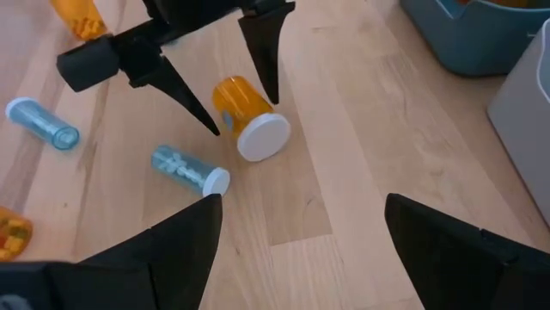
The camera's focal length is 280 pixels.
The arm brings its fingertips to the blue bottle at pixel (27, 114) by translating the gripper 22.9 centimetres left, 0.5 centimetres up and 14.3 centimetres forward.
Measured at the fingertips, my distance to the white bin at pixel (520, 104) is 22.4 centimetres.
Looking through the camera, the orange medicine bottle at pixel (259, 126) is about 20.5 centimetres away.
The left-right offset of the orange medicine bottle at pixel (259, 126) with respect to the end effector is 2.3 centimetres left.
